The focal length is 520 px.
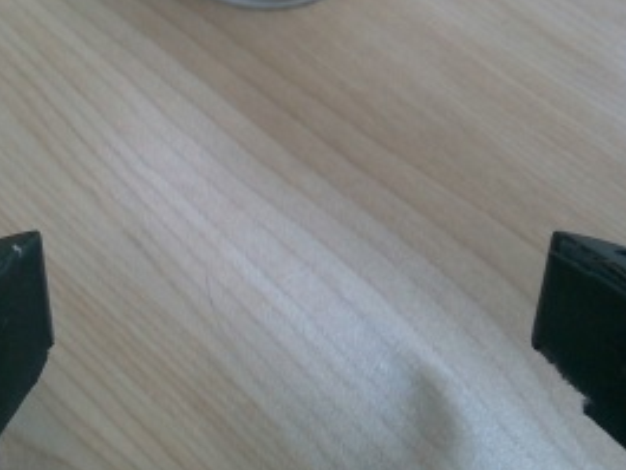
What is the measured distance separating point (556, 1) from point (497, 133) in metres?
0.071

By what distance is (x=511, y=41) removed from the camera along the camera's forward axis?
0.623 ft

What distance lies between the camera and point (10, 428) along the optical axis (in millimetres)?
117

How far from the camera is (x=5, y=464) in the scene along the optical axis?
0.114 meters

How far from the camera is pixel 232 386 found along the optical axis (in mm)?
127

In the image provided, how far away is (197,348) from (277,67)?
101mm

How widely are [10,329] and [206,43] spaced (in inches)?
5.36

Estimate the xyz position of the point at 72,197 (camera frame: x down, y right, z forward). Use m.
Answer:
(-0.011, -0.073, 0.147)

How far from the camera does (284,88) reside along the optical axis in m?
0.173

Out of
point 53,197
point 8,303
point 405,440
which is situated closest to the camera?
point 8,303

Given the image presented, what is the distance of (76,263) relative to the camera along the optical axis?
138 millimetres

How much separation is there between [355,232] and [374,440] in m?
0.055

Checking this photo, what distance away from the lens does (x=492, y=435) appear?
128 millimetres

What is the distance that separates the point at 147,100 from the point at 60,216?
0.162 ft

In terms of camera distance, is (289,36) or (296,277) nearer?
(296,277)

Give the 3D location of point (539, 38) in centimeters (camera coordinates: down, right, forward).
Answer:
(-7.0, 7.9, 19.1)

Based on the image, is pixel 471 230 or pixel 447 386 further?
pixel 471 230

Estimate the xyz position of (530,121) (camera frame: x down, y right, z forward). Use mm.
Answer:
(-37, 69, 173)

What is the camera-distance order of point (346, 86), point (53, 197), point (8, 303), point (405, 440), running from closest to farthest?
point (8, 303), point (405, 440), point (53, 197), point (346, 86)

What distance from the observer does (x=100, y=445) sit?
11.8 cm

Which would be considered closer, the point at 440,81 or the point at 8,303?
the point at 8,303

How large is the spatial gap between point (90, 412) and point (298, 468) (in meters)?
0.052

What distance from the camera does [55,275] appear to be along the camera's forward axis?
0.445ft
